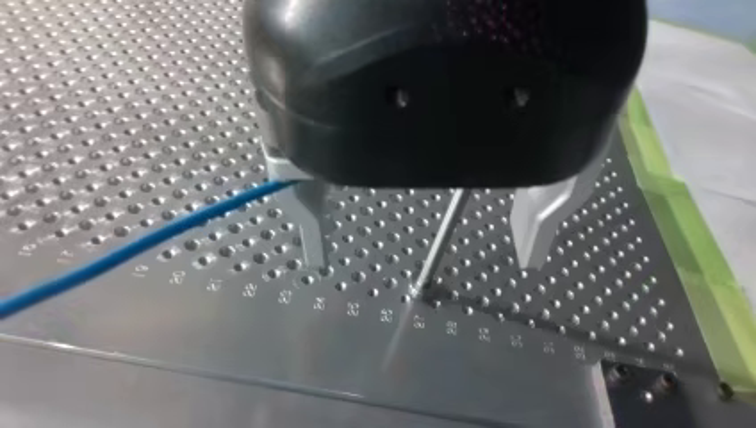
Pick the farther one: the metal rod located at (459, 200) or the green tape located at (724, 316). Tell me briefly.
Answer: the green tape
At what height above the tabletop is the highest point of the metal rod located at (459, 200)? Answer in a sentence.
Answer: It reaches 8.4 centimetres.
